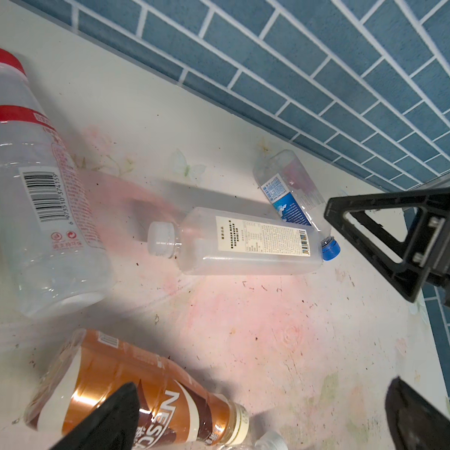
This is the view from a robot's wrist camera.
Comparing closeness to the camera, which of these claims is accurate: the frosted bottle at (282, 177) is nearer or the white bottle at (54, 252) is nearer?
the white bottle is nearer
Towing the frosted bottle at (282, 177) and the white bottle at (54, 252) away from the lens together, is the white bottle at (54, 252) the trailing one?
yes
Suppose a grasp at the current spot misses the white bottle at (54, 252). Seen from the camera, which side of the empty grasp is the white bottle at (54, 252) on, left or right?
left
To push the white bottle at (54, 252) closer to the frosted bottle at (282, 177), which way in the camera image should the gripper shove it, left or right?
right
